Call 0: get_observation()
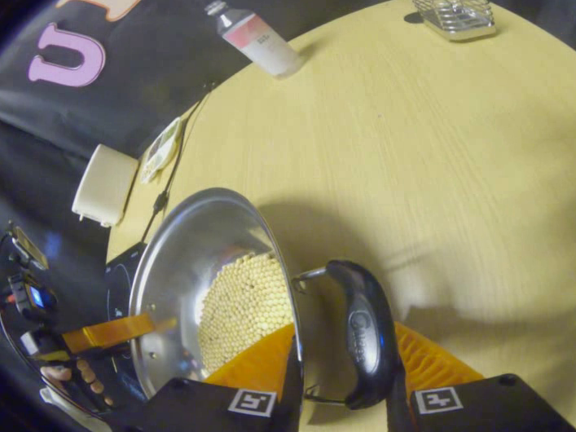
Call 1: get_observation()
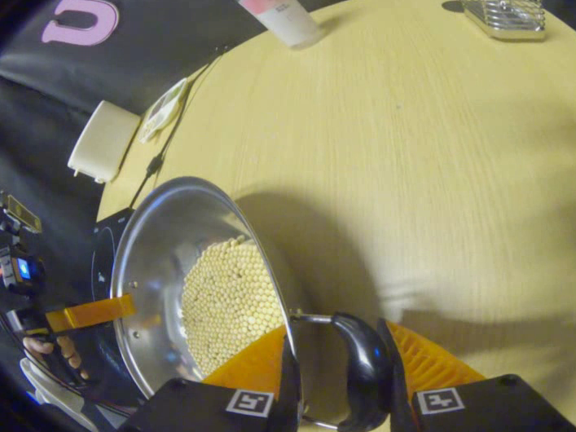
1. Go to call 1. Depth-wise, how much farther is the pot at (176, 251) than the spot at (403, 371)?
0.191 m
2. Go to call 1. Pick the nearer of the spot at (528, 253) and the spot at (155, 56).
The spot at (528, 253)
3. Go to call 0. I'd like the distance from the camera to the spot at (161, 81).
0.520 m
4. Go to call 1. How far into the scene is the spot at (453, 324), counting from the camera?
0.128 m
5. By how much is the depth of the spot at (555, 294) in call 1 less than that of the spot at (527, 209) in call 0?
0.034 m
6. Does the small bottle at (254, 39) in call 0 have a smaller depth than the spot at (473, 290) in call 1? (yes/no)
No
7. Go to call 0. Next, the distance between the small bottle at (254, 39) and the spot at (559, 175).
0.401 m
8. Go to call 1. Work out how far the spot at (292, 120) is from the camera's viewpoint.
0.265 m
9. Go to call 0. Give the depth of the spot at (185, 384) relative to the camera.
0.070 m
